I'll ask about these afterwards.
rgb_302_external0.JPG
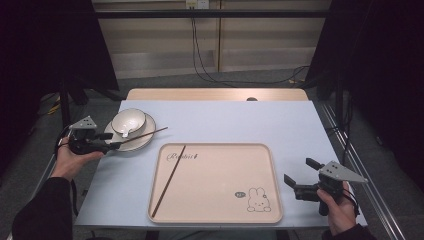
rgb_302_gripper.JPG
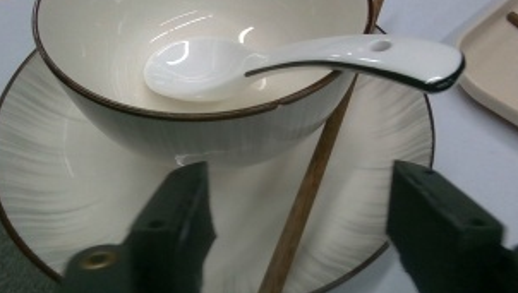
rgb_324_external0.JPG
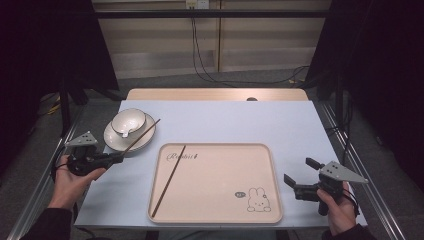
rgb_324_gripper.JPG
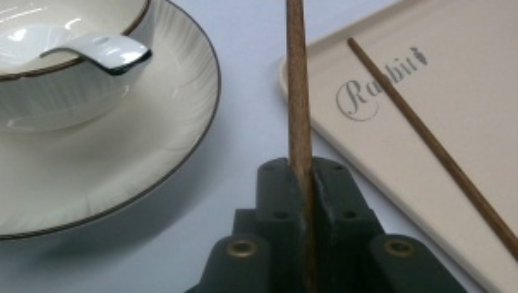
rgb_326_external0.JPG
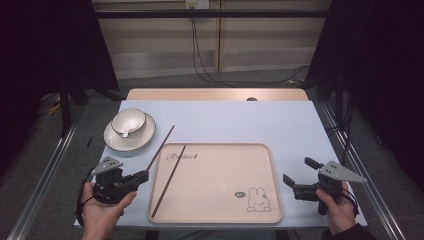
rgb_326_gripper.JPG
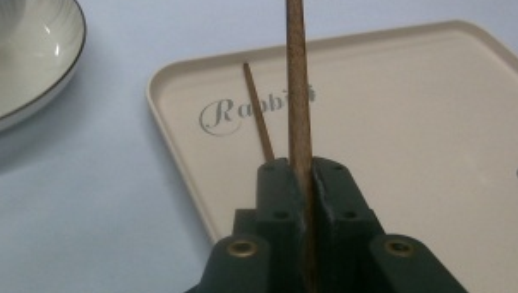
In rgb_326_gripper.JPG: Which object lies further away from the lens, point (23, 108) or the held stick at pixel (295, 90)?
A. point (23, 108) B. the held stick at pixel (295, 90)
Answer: A.
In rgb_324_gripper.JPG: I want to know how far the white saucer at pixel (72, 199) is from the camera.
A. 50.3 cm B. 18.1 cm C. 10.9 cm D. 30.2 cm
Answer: B.
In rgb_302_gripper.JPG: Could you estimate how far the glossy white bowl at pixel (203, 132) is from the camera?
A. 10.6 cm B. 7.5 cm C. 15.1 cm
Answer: A.
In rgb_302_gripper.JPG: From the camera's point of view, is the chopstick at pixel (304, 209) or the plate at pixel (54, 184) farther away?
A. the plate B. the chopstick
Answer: A.
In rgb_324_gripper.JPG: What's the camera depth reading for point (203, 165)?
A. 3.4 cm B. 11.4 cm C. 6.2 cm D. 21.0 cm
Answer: D.
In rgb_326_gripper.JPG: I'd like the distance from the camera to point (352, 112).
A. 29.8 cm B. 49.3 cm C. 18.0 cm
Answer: A.
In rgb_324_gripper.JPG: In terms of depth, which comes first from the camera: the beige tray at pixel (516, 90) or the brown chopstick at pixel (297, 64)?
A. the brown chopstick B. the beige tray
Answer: A.
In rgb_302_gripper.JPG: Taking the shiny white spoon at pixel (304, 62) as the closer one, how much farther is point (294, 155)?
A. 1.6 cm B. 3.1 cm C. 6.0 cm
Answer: C.
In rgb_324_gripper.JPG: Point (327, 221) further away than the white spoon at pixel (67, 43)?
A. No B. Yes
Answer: A.
